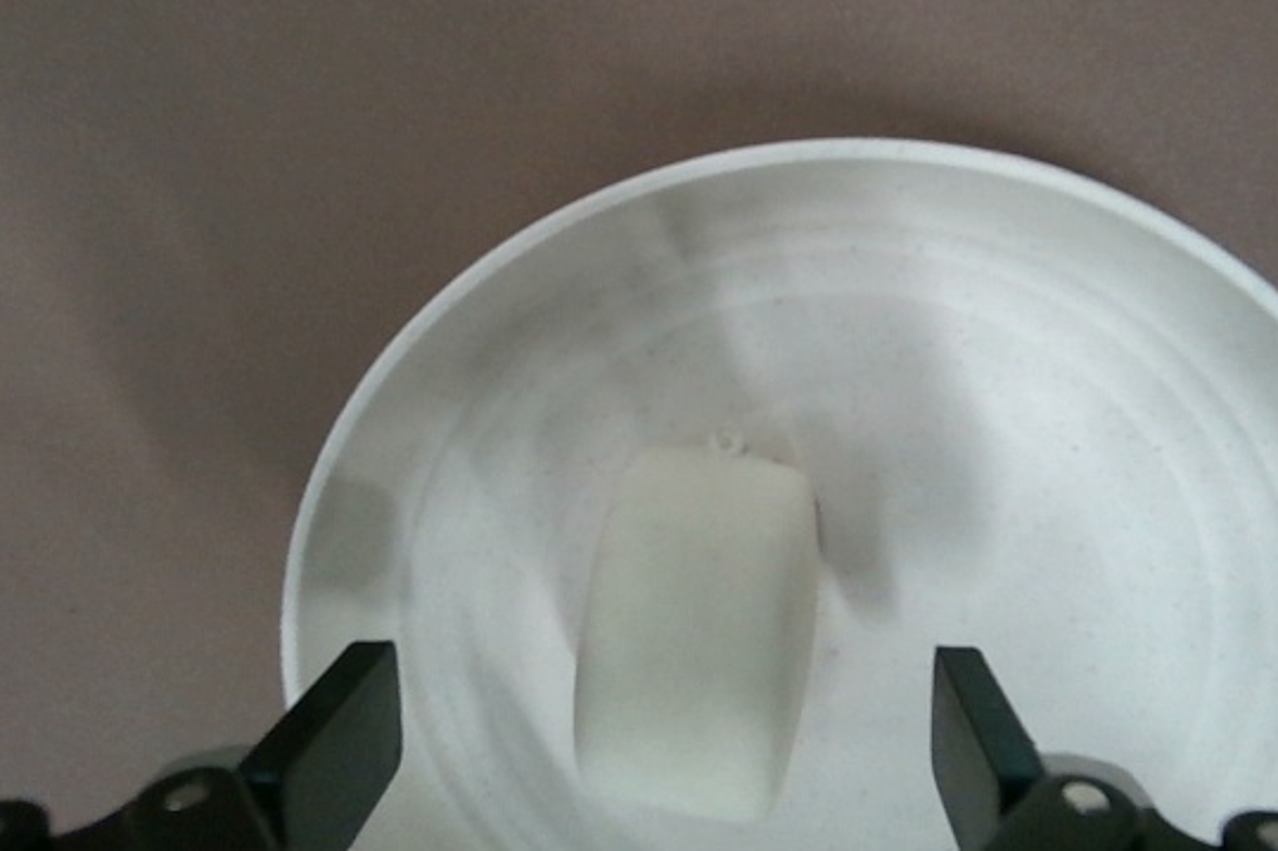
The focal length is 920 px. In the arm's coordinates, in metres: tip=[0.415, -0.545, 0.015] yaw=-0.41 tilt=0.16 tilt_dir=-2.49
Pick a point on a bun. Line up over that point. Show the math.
Bun: pixel (695, 662)
Where the gripper would land: (665, 701)
Gap right in the picture ≈ 0.007 m
Gap up in the picture ≈ 0.016 m
Picture right, in the arm's axes = (cos(yaw), sin(yaw)) = (cos(-0.41), sin(-0.41)) = (0.917, -0.399)
Picture up, in the arm's axes = (-sin(yaw), cos(yaw)) = (0.399, 0.917)
Move = gap right × picture right + gap up × picture up = 0.007 × (0.917, -0.399) + 0.016 × (0.399, 0.917) = (0.013, 0.012) m
Target = tip + move = (0.415, -0.545) + (0.013, 0.012) = (0.428, -0.533) m
Distance to move = √(0.013² + 0.012²) = 0.018 m
Already lined up (within 0.02 m)? 0.018 < 0.02, so yes
